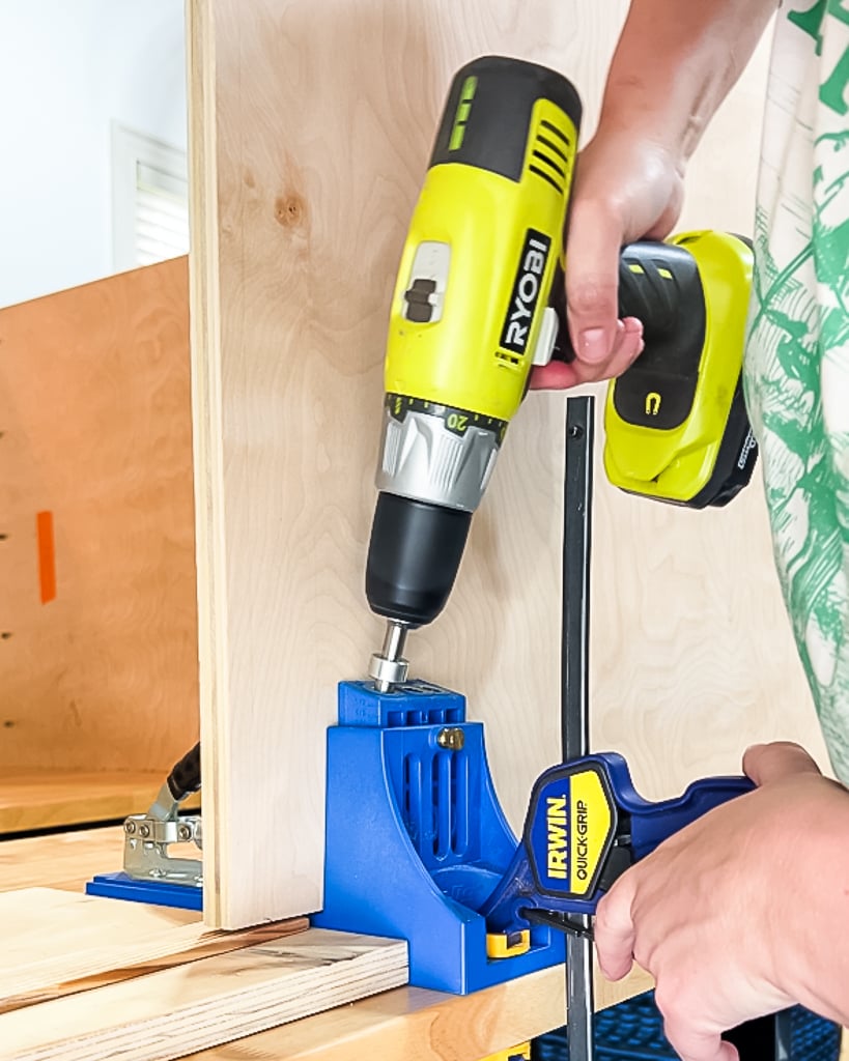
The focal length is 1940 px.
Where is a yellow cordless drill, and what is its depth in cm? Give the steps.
Position in the image: (519, 323)
Edge pixels: (388, 689), (574, 90)
Size in the image = sqrt((574 - 388)**2 + (689 - 90)**2) = 627 px
Actual size ~ 23.8 cm
Distance from the camera = focal length * actual size / size in the image = 1940 * 23.8 / 627 = 73.6 cm
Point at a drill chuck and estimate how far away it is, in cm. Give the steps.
Position in the image: (413, 557)
Edge pixels: (400, 621), (425, 502)
Size in the image = sqrt((425 - 400)**2 + (621 - 502)**2) = 122 px
Actual size ~ 4.7 cm
Distance from the camera = focal length * actual size / size in the image = 1940 * 4.7 / 122 = 74.7 cm
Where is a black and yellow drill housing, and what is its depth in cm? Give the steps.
Position in the image: (487, 237)
Edge pixels: (452, 406), (526, 62)
Size in the image = sqrt((526 - 452)**2 + (406 - 62)**2) = 352 px
Actual size ~ 13.1 cm
Distance from the camera = focal length * actual size / size in the image = 1940 * 13.1 / 352 = 72.2 cm
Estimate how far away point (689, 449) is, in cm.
83.0
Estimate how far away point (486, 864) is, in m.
0.804
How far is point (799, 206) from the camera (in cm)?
52.3
